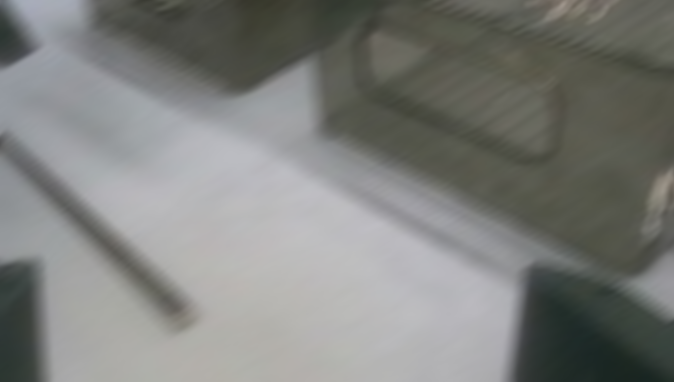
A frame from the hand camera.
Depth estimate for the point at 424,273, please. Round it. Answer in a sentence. The range from the camera to the point at 424,273 is 27 cm.
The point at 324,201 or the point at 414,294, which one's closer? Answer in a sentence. Comparing how far the point at 414,294 and the point at 324,201 are from the camera, the nearer is the point at 414,294.
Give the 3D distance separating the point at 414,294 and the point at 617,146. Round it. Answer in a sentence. The distance from the point at 414,294 to the point at 617,146 is 8 cm.
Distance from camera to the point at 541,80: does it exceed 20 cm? Yep
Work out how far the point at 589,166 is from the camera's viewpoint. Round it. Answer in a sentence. The point at 589,166 has a depth from the camera of 25 cm.
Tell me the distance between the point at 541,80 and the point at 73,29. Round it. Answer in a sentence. The distance separating the point at 541,80 and the point at 73,29 is roughly 31 cm.
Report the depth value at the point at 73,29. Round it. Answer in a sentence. The range from the camera to the point at 73,29 is 45 cm.
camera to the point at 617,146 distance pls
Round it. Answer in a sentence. Seen from the camera, the point at 617,146 lies at a depth of 24 cm.
